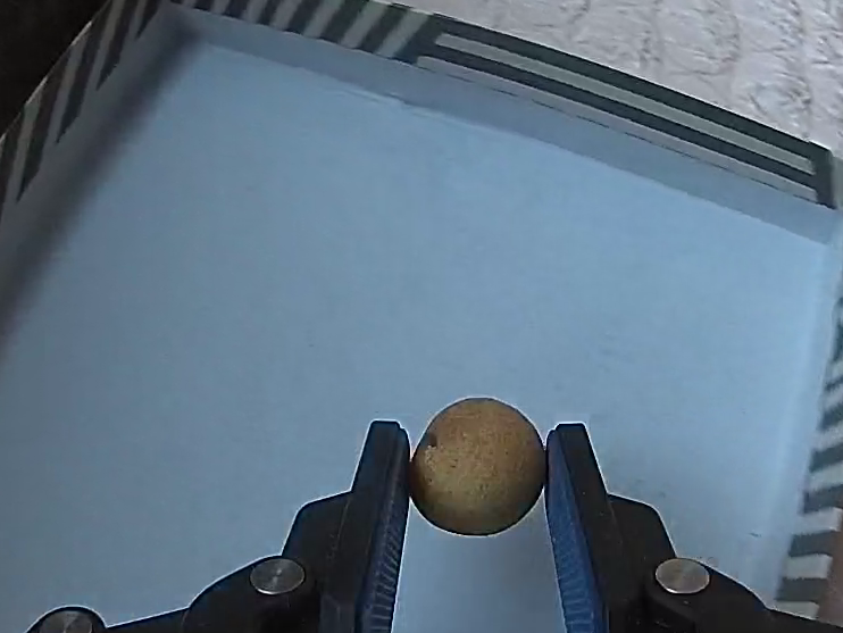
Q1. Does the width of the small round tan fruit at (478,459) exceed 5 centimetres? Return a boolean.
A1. False

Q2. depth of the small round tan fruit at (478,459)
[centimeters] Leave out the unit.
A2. 11.3

